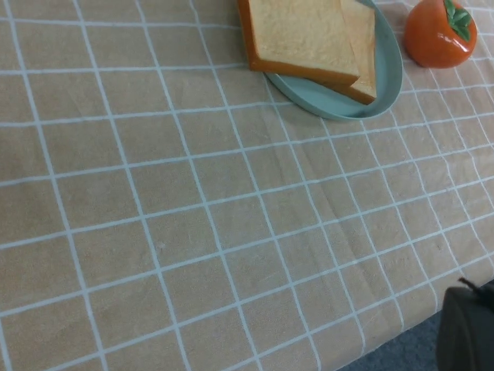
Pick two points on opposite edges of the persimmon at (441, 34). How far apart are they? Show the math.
Real size ~ 8.3 cm
Endpoints: (404, 34), (477, 34)
Apparent size = 477 - 404 = 73 px
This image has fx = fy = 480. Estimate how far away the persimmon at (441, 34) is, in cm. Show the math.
Depth = focal length * real size / apparent size = 480 * 8.3 / 73 = 54.6 cm
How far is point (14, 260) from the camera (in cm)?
29.4
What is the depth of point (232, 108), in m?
0.41
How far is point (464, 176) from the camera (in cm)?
54.5
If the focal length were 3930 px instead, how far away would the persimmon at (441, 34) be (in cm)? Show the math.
Depth = focal length * real size / apparent size = 3930 * 8.3 / 73 = 446.8 cm
